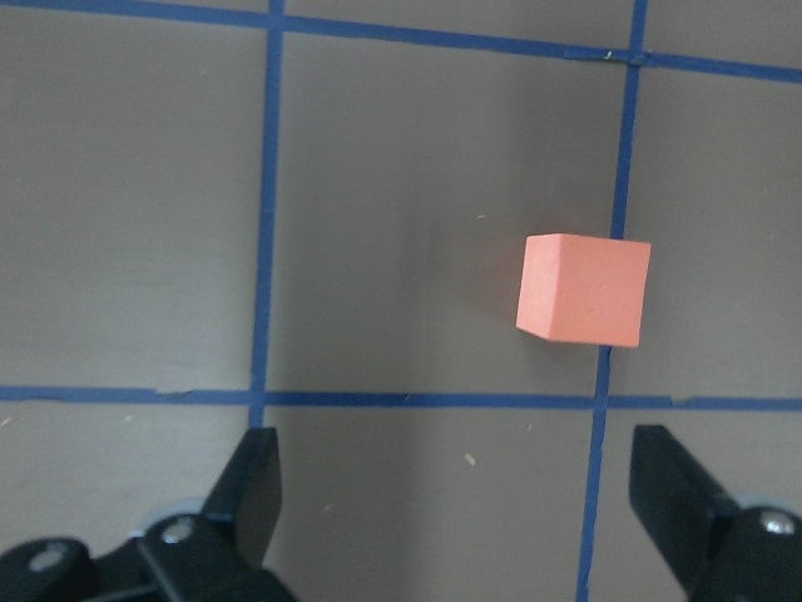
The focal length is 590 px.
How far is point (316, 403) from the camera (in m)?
0.391
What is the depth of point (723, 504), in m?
0.108
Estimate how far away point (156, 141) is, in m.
0.365
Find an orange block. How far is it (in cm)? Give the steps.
Position in the image: (583, 282)
Endpoints: (522, 282), (643, 296)
Size in pixels = √((643 - 522)² + (296 - 282)²) = 122 px
Physical size ≈ 7.7 cm
Distance from the camera = focal length · physical size / size in pixels = 590 · 7.7 / 122 = 37.2 cm
